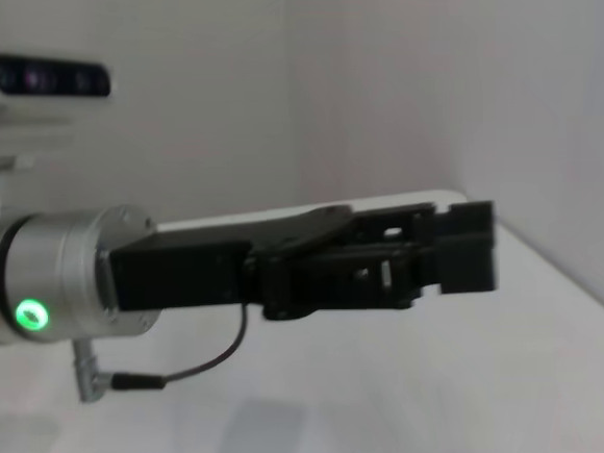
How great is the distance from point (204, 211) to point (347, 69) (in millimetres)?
340

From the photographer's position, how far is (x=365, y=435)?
1.420 ft

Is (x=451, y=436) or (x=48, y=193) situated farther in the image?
(x=48, y=193)

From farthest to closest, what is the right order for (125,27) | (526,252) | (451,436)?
(125,27) → (526,252) → (451,436)

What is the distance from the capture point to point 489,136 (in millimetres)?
669

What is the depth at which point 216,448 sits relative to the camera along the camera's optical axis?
0.437m

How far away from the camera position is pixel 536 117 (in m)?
0.602

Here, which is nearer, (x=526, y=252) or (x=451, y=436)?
(x=451, y=436)

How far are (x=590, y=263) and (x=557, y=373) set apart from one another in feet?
0.427

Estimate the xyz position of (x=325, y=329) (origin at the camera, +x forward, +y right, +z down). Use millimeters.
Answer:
(547, 20, 90)

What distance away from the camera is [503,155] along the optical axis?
657mm

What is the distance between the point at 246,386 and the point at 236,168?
0.576 metres

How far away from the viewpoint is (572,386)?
465mm

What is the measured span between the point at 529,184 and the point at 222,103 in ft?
1.650

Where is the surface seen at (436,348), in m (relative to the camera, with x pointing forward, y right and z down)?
(0.511, 0.109, 0.099)

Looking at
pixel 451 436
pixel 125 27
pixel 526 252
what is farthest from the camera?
pixel 125 27

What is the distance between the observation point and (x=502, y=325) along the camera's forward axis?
1.756ft

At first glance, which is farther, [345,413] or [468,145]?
[468,145]

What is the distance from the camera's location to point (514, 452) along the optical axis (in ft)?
1.347

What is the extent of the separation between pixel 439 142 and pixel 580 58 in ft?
0.736

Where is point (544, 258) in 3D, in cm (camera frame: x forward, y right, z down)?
(62.3, 23.9, 3.2)

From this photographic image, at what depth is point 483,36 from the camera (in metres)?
0.644

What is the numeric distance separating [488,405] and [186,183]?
673 mm
